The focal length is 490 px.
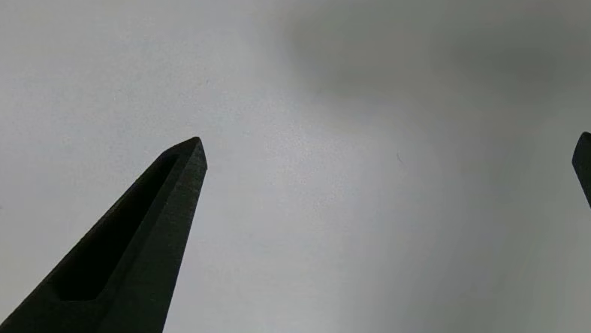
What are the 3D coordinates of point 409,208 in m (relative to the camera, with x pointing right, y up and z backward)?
(0.051, -0.019, -0.214)

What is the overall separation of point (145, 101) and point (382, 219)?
0.374 feet

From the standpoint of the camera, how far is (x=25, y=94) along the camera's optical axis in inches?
8.73

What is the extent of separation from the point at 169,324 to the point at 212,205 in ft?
0.218

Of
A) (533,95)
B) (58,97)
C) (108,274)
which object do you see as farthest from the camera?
(58,97)

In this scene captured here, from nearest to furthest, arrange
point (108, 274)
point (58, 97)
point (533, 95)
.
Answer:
point (108, 274) < point (533, 95) < point (58, 97)

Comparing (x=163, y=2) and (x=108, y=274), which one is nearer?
(x=108, y=274)

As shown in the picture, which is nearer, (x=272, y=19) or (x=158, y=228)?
(x=158, y=228)

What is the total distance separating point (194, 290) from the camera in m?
0.238

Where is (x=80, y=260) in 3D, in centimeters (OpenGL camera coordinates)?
(-3.5, -1.6, -8.6)

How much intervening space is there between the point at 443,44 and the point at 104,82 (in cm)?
14.2

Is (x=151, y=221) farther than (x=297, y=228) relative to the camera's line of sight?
No

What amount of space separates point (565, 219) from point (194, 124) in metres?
0.169

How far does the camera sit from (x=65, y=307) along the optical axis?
7.7cm

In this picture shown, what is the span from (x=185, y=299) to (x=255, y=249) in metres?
0.044

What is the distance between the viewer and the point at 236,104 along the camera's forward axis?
211 millimetres

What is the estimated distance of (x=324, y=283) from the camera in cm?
22.9

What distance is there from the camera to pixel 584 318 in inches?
8.60

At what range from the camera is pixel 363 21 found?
195 millimetres

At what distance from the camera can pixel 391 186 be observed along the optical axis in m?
0.213

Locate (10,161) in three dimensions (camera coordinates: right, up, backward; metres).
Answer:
(-0.125, 0.002, -0.232)

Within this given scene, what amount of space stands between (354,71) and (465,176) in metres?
0.066

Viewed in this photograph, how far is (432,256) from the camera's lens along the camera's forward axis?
21.9 cm
